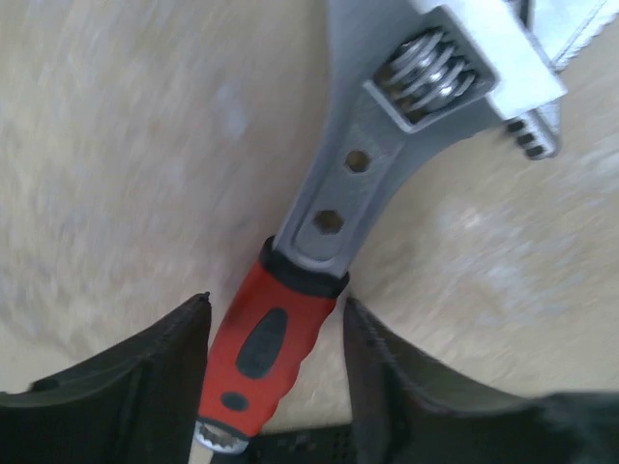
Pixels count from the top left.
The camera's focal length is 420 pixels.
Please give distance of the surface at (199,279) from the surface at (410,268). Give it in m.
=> 0.078 m
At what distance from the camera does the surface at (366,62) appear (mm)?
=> 87 mm
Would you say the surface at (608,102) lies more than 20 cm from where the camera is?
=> no
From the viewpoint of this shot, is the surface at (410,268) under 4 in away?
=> no
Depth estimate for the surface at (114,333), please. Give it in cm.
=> 18.7 cm
